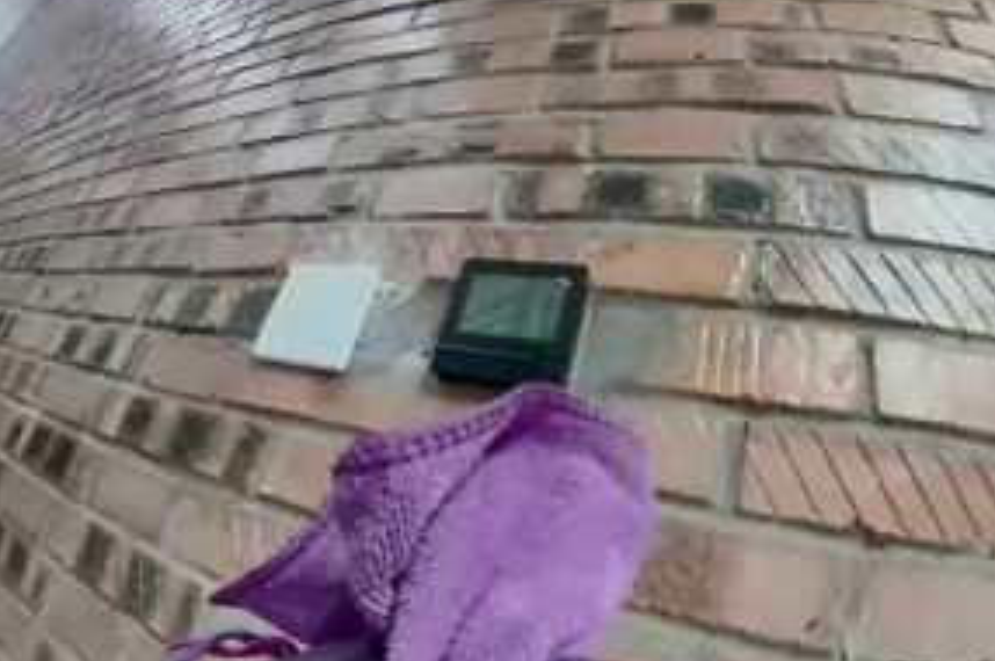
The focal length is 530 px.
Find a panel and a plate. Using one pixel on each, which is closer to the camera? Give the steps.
Panel: pixel (509, 321), depth: about 33.0 cm
Plate: pixel (318, 314), depth: about 40.5 cm
Compare the depths: 33.0 < 40.5
Closer: panel
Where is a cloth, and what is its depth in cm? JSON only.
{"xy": [457, 655], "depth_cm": 8.7}
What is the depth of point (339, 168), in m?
0.489
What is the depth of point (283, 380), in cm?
39.8
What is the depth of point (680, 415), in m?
0.280
